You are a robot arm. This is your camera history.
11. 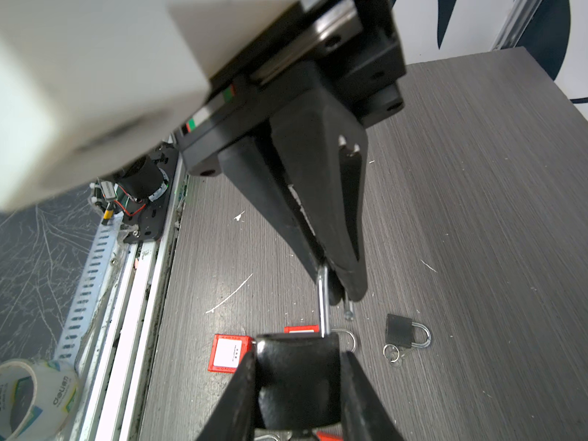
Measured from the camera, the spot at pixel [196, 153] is 10.8 cm away.
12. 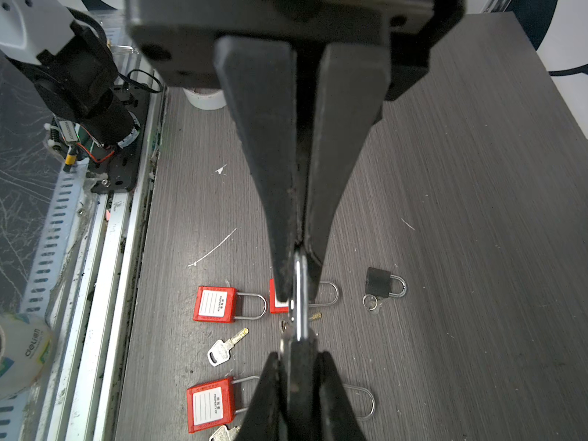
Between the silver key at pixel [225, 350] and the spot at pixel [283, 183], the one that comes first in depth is the spot at pixel [283, 183].
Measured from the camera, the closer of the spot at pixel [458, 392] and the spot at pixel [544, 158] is the spot at pixel [458, 392].
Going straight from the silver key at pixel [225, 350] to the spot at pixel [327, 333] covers 12.5 cm.
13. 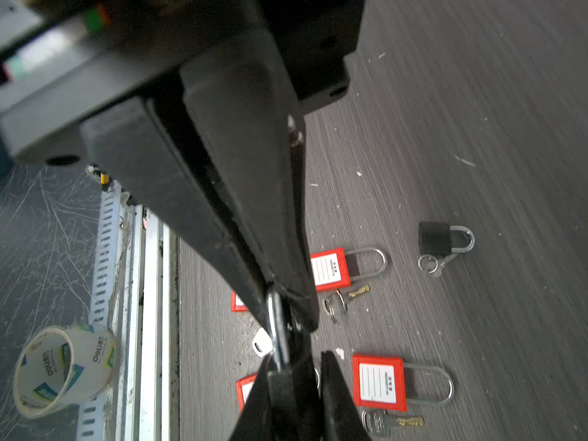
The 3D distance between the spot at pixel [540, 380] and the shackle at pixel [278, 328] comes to 27.2 cm.
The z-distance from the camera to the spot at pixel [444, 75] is 31.9 cm.
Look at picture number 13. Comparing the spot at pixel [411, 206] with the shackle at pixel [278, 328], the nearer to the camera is the shackle at pixel [278, 328].
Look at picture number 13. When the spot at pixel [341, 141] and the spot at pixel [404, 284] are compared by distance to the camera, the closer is the spot at pixel [404, 284].
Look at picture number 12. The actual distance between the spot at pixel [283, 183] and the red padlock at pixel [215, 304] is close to 26.3 cm.
